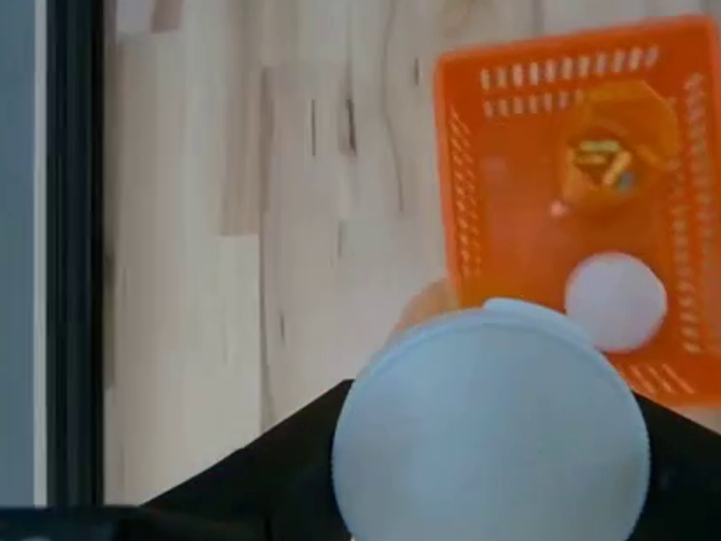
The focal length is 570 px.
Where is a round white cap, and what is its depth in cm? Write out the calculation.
Position in the image: (613, 287)
Edge pixels: (580, 264), (652, 335)
Span in pixels = √((652 - 580)² + (335 - 264)²) = 101 px
Physical span ≈ 4.7 cm
Distance from the camera = focal length · physical span / span in pixels = 570 · 4.7 / 101 = 26.5 cm
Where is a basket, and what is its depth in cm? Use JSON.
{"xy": [521, 91], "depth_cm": 24.9}
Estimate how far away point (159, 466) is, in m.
0.309
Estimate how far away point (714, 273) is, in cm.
22.7
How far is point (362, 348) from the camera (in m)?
0.293
